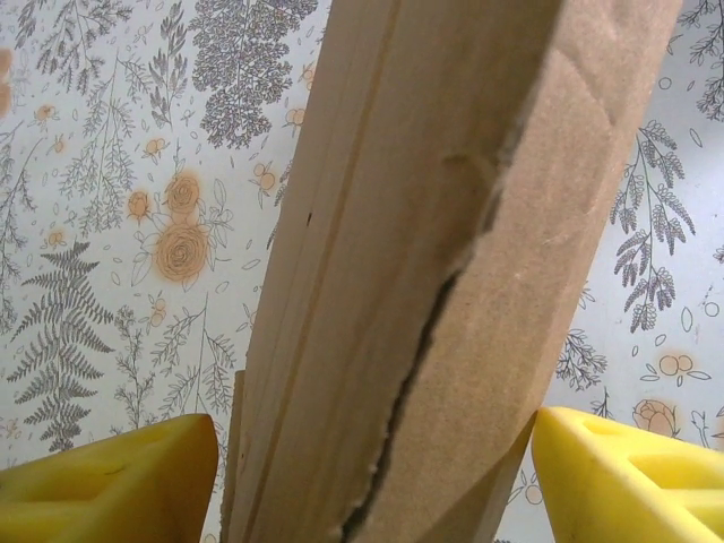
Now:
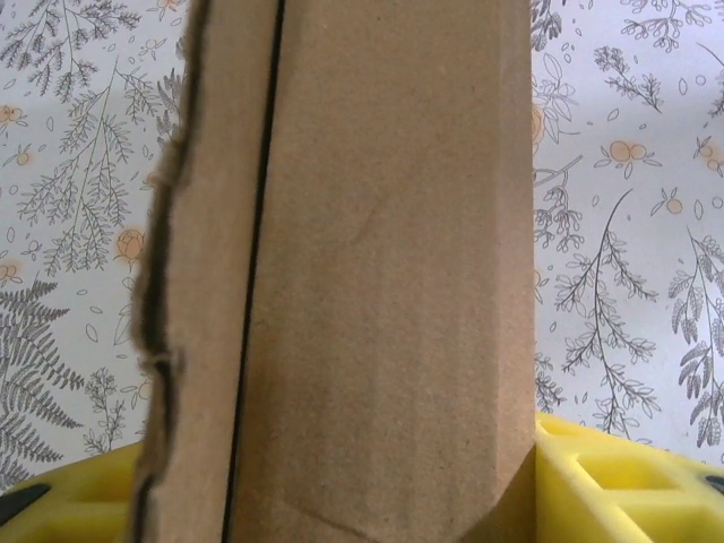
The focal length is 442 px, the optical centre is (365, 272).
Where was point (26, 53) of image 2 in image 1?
[54, 59]
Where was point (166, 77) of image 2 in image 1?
[155, 57]
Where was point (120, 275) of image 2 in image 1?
[132, 230]
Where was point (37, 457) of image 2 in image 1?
[87, 375]
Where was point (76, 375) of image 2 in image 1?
[107, 312]
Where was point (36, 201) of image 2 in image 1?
[70, 180]
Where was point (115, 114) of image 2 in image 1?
[120, 98]
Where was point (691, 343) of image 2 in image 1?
[629, 232]
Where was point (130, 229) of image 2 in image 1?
[137, 191]
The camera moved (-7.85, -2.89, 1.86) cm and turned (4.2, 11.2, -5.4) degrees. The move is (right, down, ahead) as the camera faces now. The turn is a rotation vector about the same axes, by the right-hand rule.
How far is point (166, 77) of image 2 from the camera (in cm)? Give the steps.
Match in image 1: (155, 57)
Lens distortion: small
Without the rotation = (155, 57) rotated by (-4.2, -11.2, 5.4) degrees = (70, 49)
Shift in x = 70 - 166 = -96 px
Pixels from centre = 70 - 365 = -295 px
Depth = (focal length * move right - pixels from centre * move ahead) / shift = (442 * (-7.85) - (-295) * 1.86) / (-96) = (-3469.7 - (-548.7)) / (-96) = -2921 / (-96) = 30.4 cm
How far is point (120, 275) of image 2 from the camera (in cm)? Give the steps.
Match in image 1: (132, 230)
Lens distortion: small
Without the rotation = (132, 230) rotated by (-4.2, -11.2, 5.4) degrees = (14, 230)
Shift in x = 14 - 120 = -106 px
Pixels from centre = 14 - 365 = -351 px
Depth = (focal length * move right - pixels from centre * move ahead) / shift = (442 * (-7.85) - (-351) * 1.86) / (-106) = (-3469.7 - (-652.86)) / (-106) = -2816.84 / (-106) = 26.6 cm
